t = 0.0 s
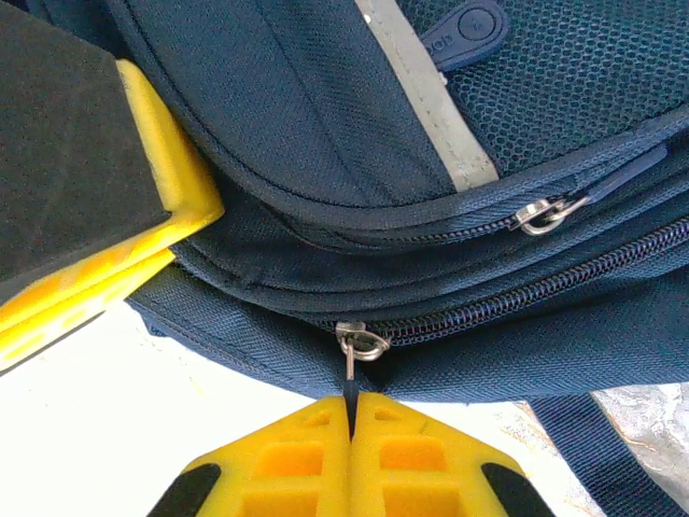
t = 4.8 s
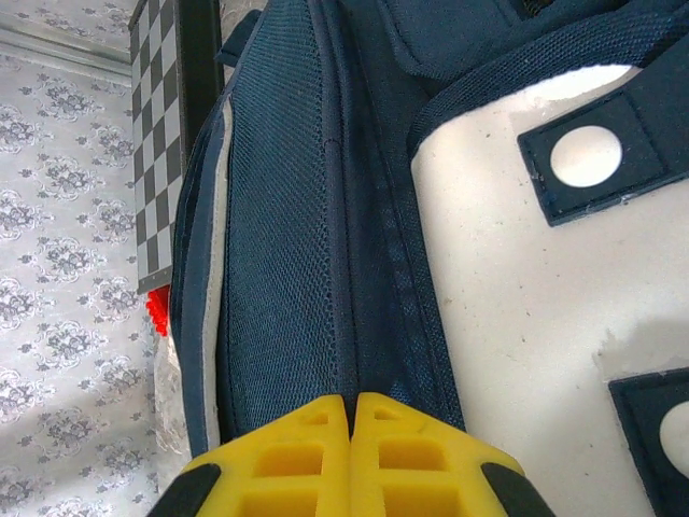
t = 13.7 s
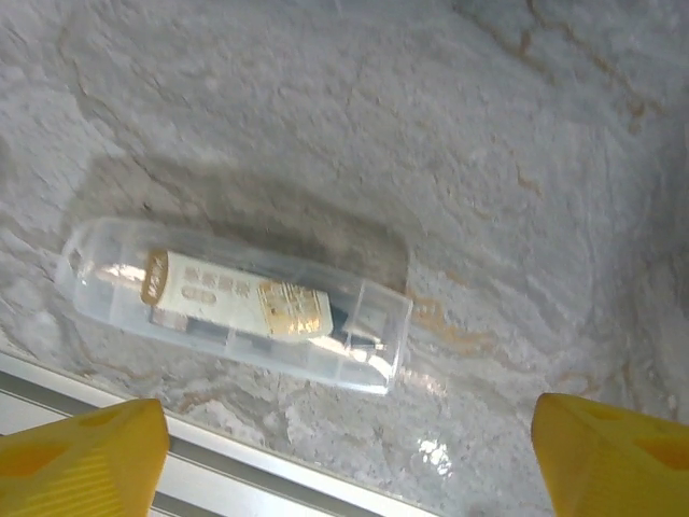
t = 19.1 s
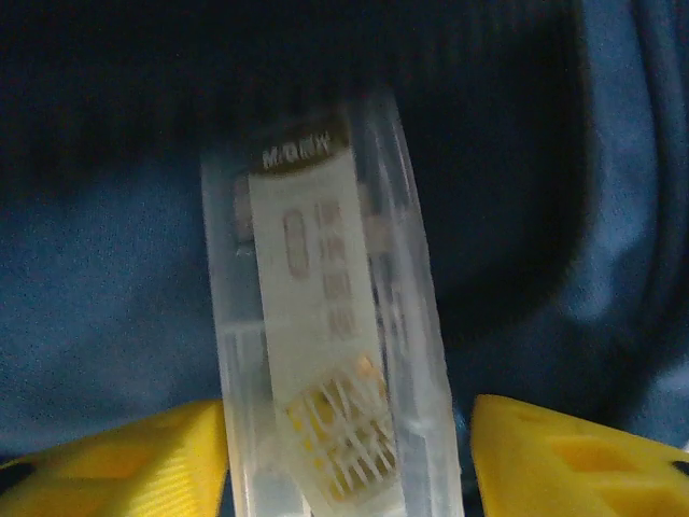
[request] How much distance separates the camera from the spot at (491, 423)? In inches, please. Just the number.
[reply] 3.3
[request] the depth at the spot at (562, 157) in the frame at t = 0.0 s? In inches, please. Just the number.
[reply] 3.7
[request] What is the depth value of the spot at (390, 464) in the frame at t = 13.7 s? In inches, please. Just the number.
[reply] 7.3
